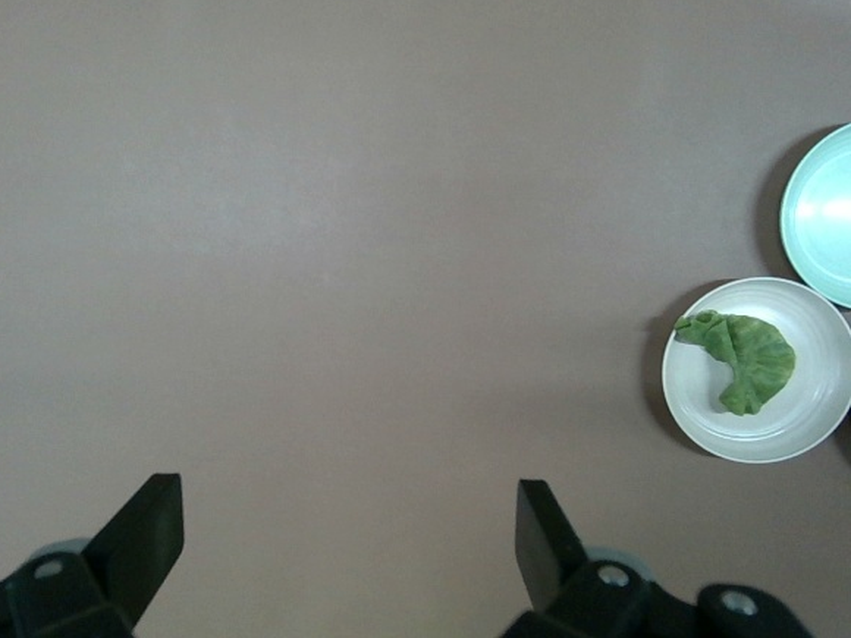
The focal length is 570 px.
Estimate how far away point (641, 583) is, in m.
0.103
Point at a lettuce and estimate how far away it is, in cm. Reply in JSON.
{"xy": [746, 357], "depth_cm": 59.4}
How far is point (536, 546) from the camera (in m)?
0.129
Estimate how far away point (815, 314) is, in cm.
58.7
